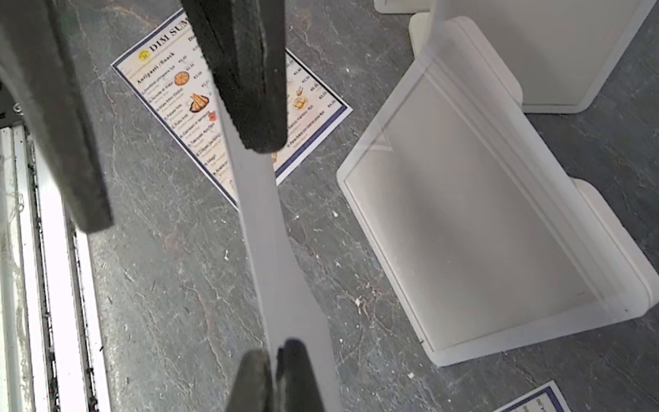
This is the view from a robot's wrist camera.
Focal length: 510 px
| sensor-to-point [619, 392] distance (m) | 0.469 |
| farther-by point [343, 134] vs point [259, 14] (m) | 0.396 |
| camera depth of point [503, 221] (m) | 0.335 |
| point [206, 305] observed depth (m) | 0.455 |
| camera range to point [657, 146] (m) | 0.526 |
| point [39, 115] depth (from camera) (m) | 0.090 |
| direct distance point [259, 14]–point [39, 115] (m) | 0.050 |
